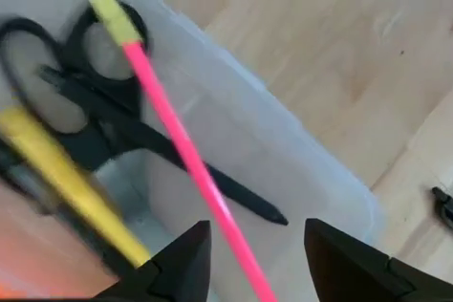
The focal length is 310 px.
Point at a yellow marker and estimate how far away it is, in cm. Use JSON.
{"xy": [29, 138], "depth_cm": 13.8}
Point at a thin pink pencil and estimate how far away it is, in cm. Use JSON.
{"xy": [133, 49], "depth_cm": 13.5}
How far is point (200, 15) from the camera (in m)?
0.157
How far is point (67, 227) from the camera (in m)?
0.159
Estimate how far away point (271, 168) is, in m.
0.176
